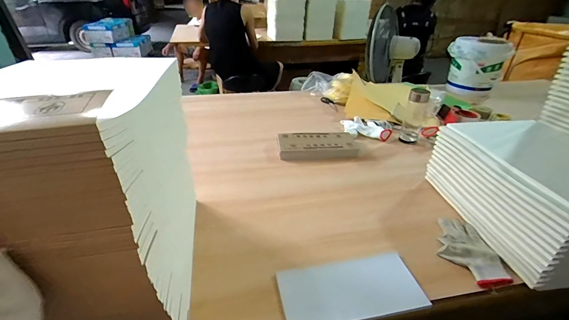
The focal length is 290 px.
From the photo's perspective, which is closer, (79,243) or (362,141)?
(79,243)

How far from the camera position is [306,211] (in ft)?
2.438

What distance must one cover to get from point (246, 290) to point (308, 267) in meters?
0.134

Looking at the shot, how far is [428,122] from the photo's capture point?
4.077ft

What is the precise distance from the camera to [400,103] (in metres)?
1.261

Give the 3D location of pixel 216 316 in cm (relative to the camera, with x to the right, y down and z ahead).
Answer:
(-11.8, 27.2, 51.2)

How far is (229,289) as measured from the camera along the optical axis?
0.559 meters

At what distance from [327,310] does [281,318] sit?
0.082m

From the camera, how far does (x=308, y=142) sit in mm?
988

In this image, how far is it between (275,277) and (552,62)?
2.660 m

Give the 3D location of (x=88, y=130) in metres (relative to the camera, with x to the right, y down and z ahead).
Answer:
(-0.165, -0.025, 0.249)

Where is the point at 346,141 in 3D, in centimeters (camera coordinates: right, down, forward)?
(21.0, -6.4, 100.3)

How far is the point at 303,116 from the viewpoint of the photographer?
1281 millimetres

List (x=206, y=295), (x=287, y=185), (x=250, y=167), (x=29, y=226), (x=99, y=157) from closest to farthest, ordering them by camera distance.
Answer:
(x=99, y=157), (x=29, y=226), (x=206, y=295), (x=287, y=185), (x=250, y=167)

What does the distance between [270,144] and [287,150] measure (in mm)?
110

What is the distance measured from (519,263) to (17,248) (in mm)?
786

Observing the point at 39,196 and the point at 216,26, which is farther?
the point at 216,26

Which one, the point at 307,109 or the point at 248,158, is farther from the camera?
the point at 307,109

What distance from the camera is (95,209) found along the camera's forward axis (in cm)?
29.0

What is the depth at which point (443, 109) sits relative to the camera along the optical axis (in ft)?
4.060

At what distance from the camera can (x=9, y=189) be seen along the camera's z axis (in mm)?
267

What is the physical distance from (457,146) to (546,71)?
2149mm

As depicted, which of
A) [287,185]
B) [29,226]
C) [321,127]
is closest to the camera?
[29,226]
